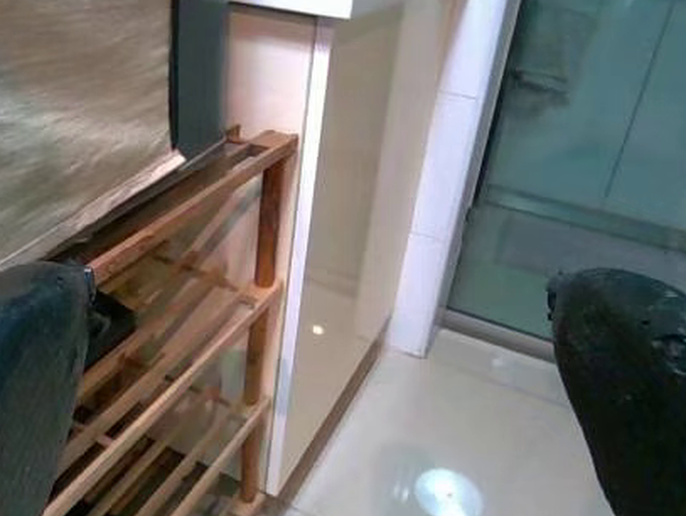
Q: Between the spot at pixel (393,322) and the spot at pixel (177,203), which is at greater depth? Tell me briefly.
A: the spot at pixel (393,322)
Q: Now find how far the spot at pixel (177,203) is from the spot at pixel (110,241). Tell me briefly.
A: Somewhere around 8.5 centimetres.
Q: Find the distance between the spot at pixel (0,103) and the spot at pixel (149,123). Tell me briefly.
A: ~14.3 centimetres
